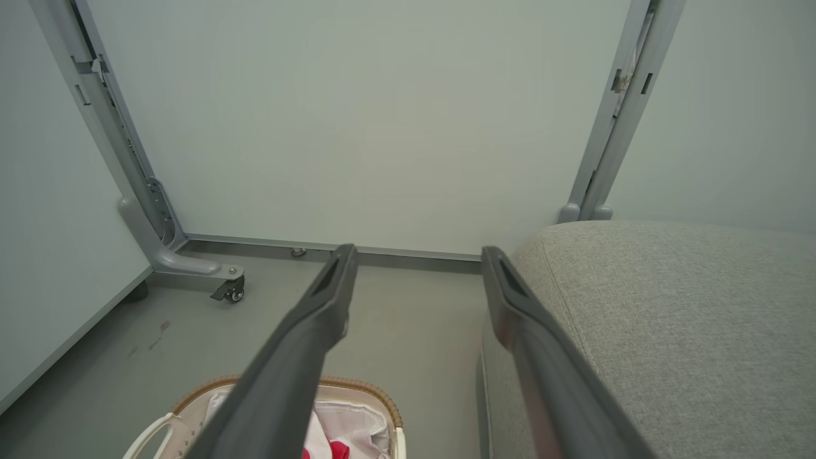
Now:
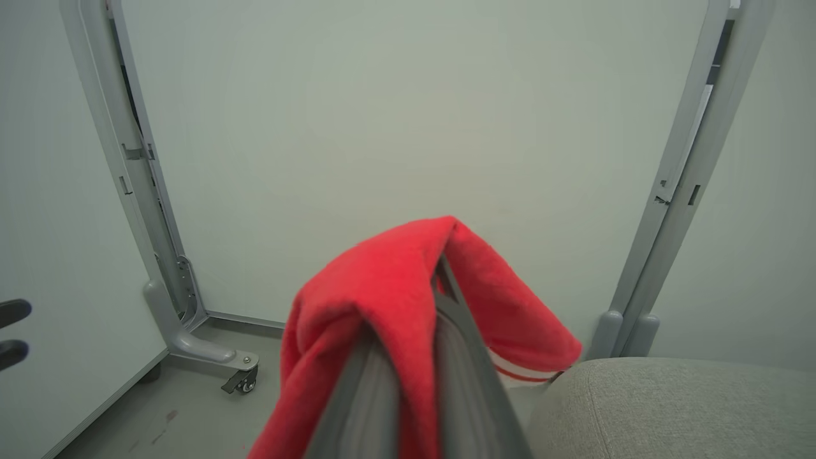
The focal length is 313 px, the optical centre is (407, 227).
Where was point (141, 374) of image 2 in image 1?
[128, 290]
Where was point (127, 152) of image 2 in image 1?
[78, 65]
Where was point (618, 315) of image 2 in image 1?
[576, 207]
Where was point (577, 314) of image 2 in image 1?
[539, 209]
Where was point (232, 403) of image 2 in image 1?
[223, 311]
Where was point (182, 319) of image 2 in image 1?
[162, 241]
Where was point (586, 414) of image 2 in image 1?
[538, 258]
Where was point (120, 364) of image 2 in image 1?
[106, 279]
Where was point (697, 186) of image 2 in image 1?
[650, 74]
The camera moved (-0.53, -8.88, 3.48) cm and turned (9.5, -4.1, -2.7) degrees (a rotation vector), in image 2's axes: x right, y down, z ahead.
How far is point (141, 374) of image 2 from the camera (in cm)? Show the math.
In image 1: (128, 290)
Lens distortion: too large to triangulate
Depth ≈ 62.2 cm
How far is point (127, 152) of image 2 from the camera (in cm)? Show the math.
In image 1: (78, 65)
Lens distortion: too large to triangulate
Depth ≈ 57.1 cm
